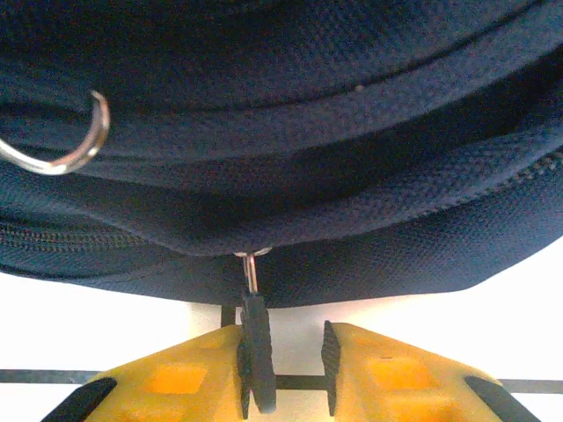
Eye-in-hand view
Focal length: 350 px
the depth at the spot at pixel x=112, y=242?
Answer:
8.7cm
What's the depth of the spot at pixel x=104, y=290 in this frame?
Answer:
9.3cm
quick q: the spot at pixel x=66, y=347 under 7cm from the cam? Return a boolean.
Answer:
false
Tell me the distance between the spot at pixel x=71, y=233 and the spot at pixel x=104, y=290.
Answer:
1.8cm
